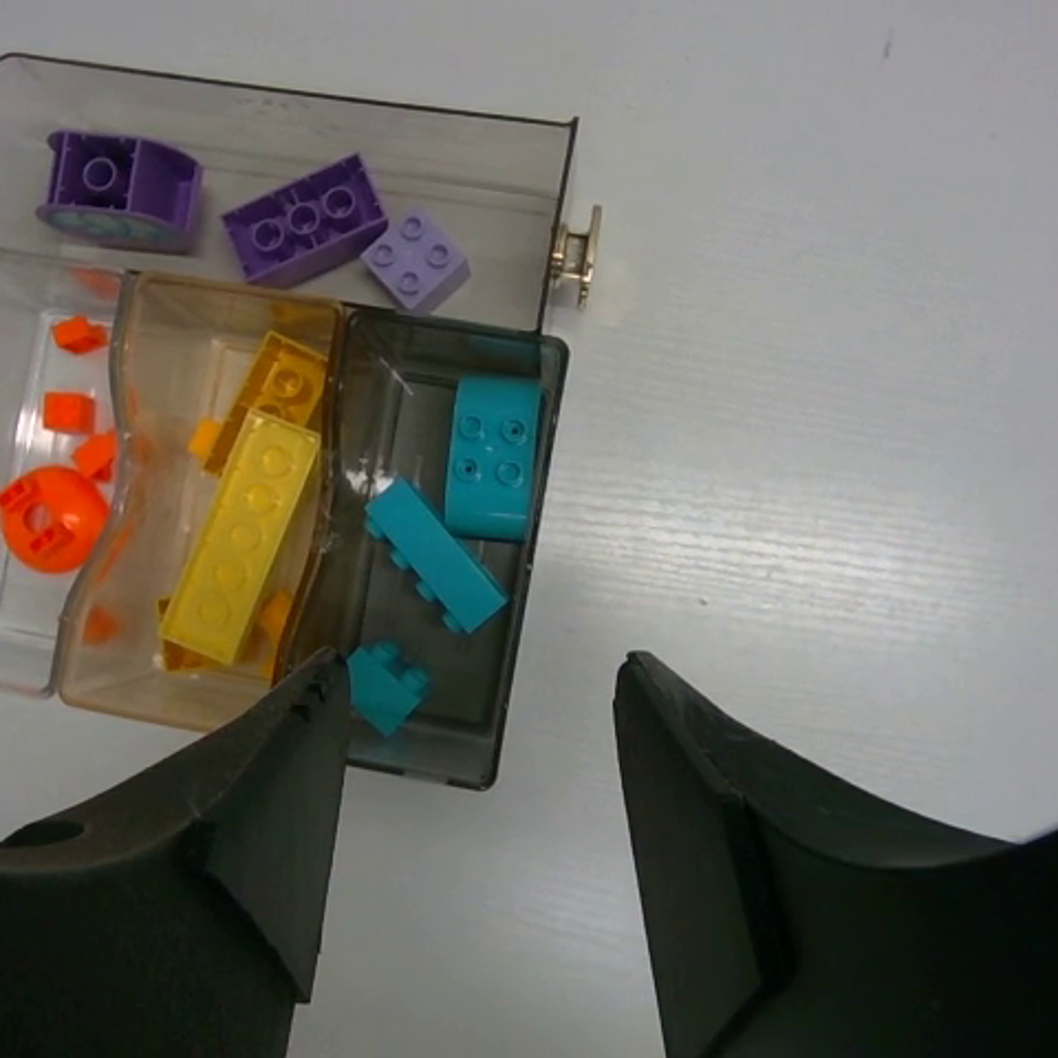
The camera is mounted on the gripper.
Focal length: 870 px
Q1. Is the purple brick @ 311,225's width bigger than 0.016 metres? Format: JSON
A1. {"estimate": true}

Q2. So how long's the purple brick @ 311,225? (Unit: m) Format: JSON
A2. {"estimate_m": 0.062}

